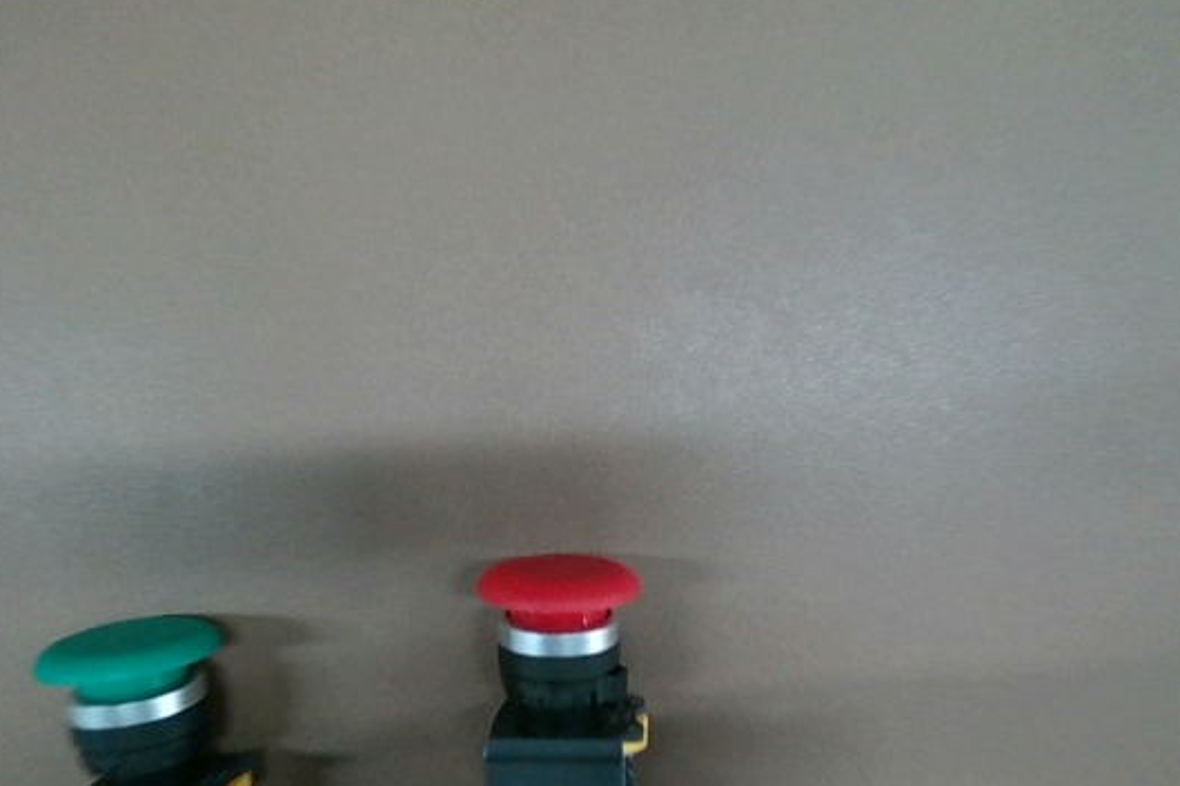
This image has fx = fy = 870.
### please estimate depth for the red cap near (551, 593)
approx. 19.4 cm

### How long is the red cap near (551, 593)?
approx. 3.7 cm

